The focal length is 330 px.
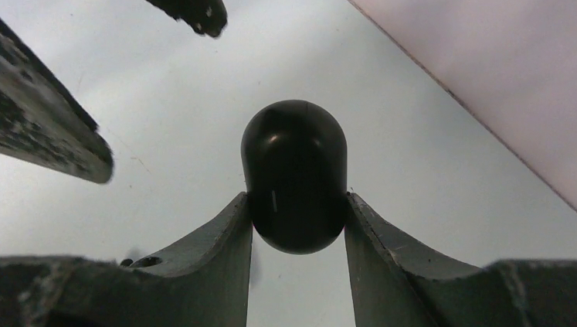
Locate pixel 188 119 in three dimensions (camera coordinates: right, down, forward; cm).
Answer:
(-12.8, -5.6, 42.9)

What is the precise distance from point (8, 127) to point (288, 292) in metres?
0.344

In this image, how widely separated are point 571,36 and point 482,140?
17.0cm

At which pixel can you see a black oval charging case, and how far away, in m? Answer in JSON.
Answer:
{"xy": [294, 177], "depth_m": 0.118}

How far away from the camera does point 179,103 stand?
17.13 inches

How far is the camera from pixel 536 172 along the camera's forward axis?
465 millimetres

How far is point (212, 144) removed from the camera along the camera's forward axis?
0.422m

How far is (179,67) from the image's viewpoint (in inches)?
17.80

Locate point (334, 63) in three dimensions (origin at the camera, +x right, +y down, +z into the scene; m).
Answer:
(0.068, -0.147, 0.484)

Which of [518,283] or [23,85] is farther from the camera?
[23,85]

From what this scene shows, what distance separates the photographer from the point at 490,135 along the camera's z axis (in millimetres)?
473

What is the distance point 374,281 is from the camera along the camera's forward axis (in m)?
0.090

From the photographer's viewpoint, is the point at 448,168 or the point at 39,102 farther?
the point at 448,168

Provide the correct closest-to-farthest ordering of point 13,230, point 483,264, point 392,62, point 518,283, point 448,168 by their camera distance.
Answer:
1. point 518,283
2. point 13,230
3. point 483,264
4. point 448,168
5. point 392,62

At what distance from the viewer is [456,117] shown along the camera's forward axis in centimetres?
47.8

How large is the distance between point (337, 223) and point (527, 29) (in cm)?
37.8

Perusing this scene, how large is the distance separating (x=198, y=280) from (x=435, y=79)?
0.520 meters

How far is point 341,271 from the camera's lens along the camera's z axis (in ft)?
1.272
